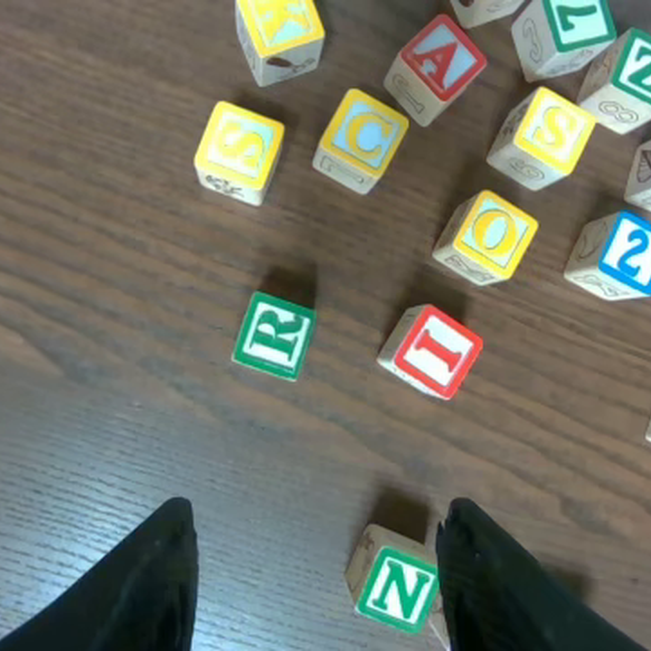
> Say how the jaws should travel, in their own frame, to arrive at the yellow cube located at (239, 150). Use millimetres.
30mm to the left, then 31mm up, then 176mm forward
